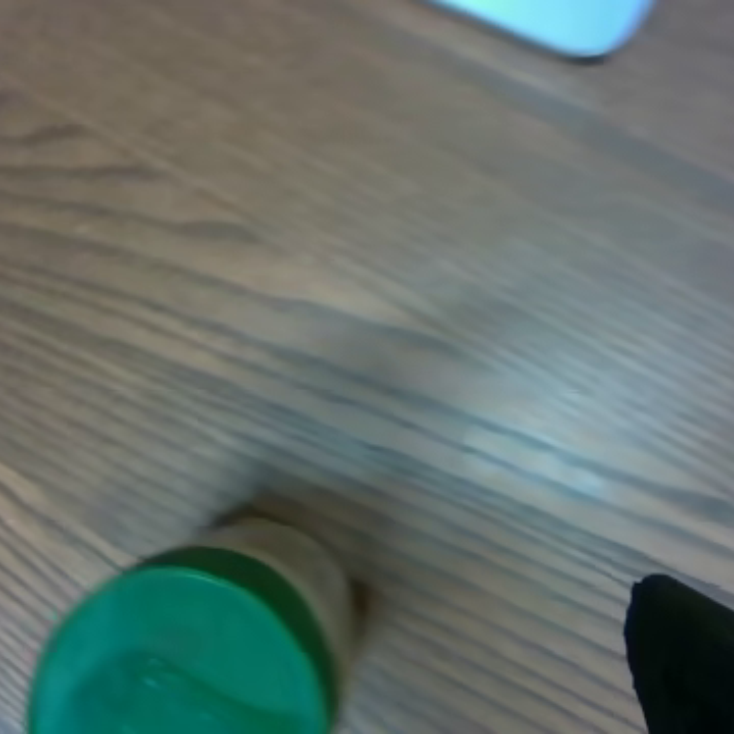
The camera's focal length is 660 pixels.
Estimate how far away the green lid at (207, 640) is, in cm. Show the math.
Actual span ≈ 5.9 cm
Endpoints: (51, 640), (325, 640)
Apparent span = 325 - 51 = 274 px
Depth = focal length · actual span / apparent span = 660 · 5.9 / 274 = 14.2 cm
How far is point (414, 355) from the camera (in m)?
0.222
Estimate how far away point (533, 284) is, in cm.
22.0
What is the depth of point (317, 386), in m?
0.225
